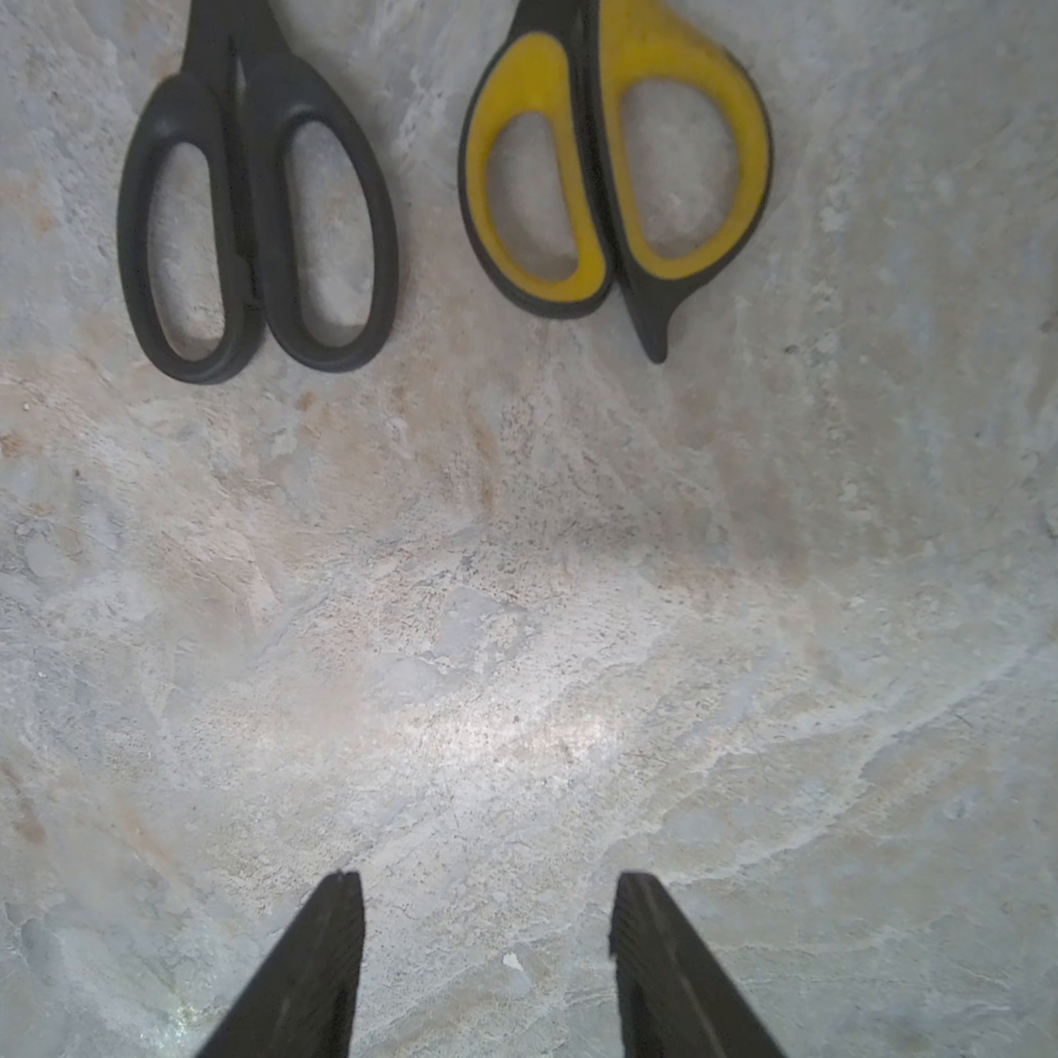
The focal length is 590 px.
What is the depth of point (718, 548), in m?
0.156
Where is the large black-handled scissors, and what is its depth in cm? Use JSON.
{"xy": [191, 112], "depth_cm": 14.2}
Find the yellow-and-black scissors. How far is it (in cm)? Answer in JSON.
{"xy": [579, 49], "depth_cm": 13.0}
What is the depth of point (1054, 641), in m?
0.150
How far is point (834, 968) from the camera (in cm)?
17.6
